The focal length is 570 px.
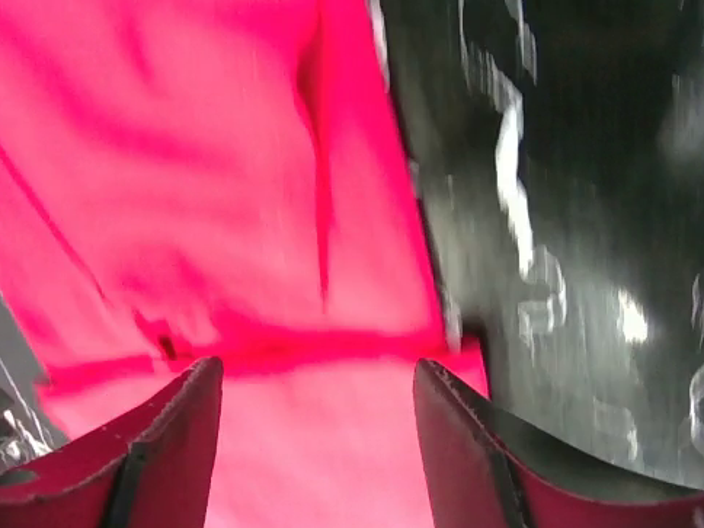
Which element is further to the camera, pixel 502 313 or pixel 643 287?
pixel 502 313

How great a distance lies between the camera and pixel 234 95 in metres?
0.194

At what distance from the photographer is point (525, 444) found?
8.9cm

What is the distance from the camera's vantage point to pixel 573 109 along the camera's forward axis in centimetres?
17.0

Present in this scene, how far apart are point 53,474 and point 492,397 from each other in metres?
0.174

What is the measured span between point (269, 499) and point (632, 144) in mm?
210

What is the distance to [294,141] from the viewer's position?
194mm

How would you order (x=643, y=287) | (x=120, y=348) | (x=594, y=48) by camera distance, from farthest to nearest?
(x=120, y=348) > (x=643, y=287) > (x=594, y=48)

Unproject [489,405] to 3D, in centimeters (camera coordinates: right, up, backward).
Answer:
(2.6, -2.7, -10.9)

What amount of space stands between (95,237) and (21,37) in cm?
8.2

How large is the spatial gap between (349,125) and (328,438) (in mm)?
127

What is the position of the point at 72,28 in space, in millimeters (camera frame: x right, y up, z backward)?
(-102, 86, -206)

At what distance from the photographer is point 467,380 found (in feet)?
0.684

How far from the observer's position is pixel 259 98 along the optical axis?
19.2 centimetres

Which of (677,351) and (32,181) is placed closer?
(677,351)

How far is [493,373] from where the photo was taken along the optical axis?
0.213m

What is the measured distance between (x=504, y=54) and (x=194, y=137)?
4.23 inches

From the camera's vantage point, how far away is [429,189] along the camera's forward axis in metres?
0.194

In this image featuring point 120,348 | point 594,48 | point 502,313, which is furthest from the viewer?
point 120,348

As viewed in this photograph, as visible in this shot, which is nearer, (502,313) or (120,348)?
(502,313)

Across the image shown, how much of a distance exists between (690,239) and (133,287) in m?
0.210

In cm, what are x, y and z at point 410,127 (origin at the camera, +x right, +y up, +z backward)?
(1.9, 4.4, -18.8)

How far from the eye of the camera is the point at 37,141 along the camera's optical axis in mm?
230
